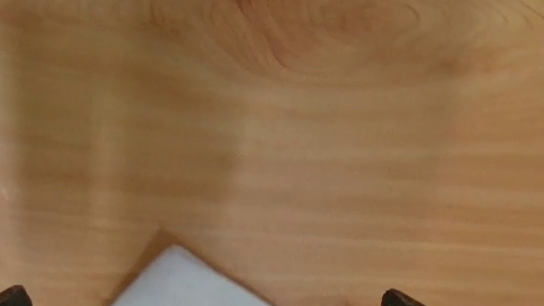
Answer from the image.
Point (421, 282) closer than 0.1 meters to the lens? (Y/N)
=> N.
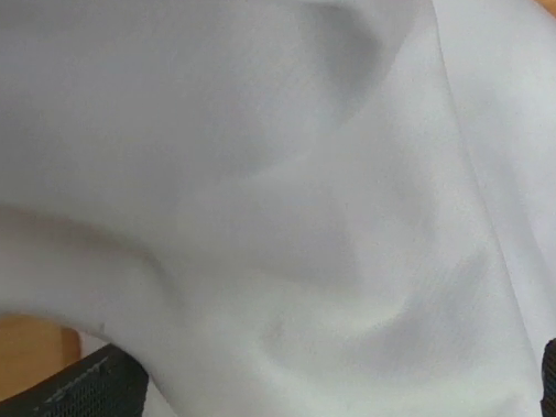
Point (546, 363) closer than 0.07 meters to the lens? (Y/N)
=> N.
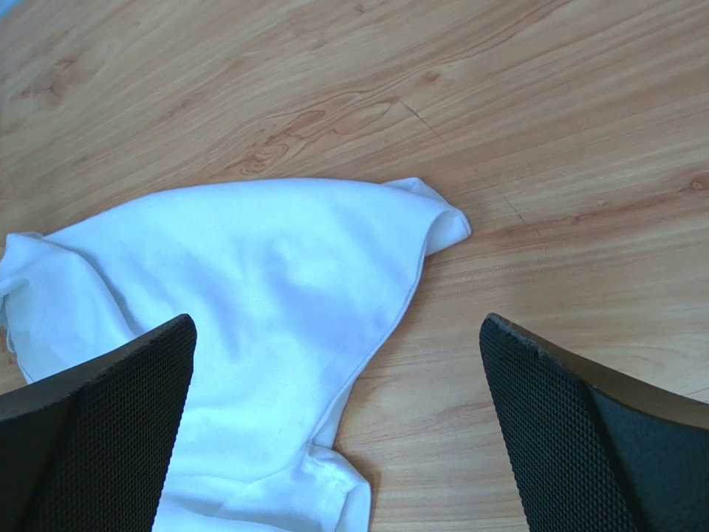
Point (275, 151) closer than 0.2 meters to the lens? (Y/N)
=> N.
